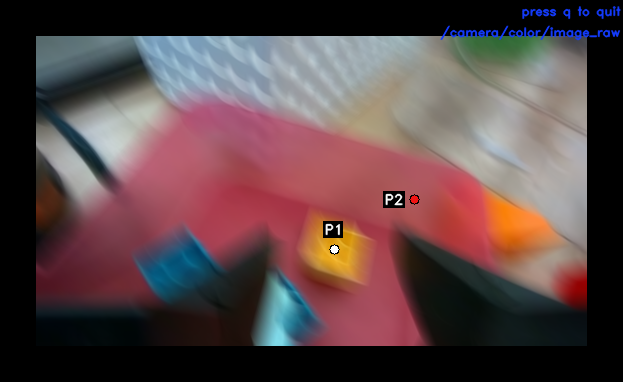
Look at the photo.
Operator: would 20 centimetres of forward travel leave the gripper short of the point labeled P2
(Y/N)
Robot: N
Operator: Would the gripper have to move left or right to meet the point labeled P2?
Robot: Easy: right.
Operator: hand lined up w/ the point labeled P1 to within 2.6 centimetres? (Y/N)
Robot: N
